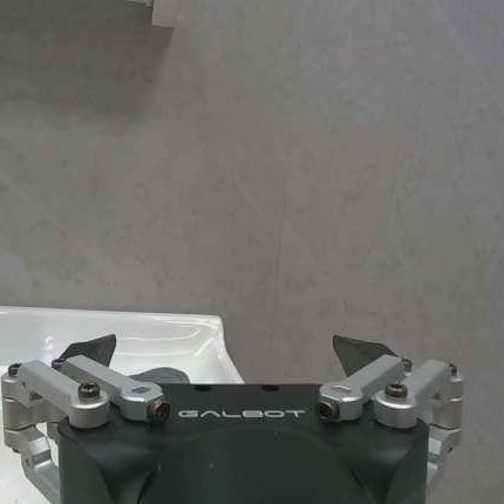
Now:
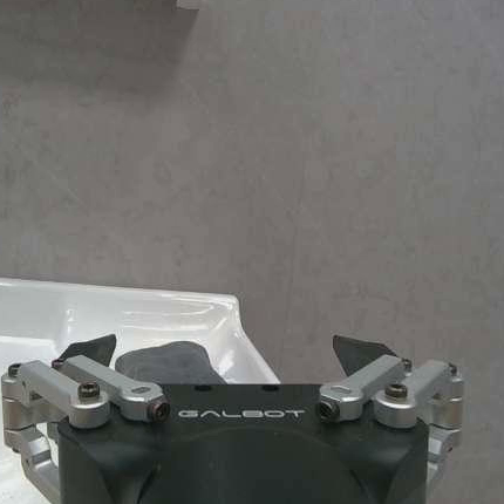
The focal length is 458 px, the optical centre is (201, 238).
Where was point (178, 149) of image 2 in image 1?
[157, 168]
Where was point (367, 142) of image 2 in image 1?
[349, 156]
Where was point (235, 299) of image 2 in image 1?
[218, 320]
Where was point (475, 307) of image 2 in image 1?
[463, 320]
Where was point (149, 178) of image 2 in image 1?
[128, 199]
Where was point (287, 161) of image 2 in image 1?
[269, 177]
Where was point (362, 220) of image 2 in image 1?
[347, 236]
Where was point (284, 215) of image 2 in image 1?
[267, 232]
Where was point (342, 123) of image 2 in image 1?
[324, 138]
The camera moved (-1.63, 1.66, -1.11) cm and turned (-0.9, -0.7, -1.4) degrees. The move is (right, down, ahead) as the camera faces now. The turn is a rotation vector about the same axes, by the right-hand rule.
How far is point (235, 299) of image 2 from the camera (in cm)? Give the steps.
In image 1: (218, 320)
Lens distortion: small
Corrected for the turn = (218, 320) rotated by (0.9, 0.7, 1.4) degrees = (222, 313)
Parallax in y = 313 - 299 = 14 px
Pixels from centre = 313 - 238 = 75 px
Depth = (focal length * move down - pixels from centre * move ahead) / parallax = (458 * 1.66 - 75 * (-1.11)) / 14 = (760.28 - (-83.25)) / 14 = 843.53 / 14 = 60.3 cm
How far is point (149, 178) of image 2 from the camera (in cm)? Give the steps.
In image 1: (128, 199)
Lens distortion: small
Corrected for the turn = (128, 199) rotated by (0.9, 0.7, 1.4) degrees = (135, 190)
Parallax in x = 135 - 149 = -14 px
Pixels from centre = 135 - 201 = -66 px
Depth = (focal length * move right - pixels from centre * move ahead) / parallax = (458 * (-1.63) - (-66) * (-1.11)) / (-14) = (-746.54 - 73.26) / (-14) = -819.8 / (-14) = 58.6 cm
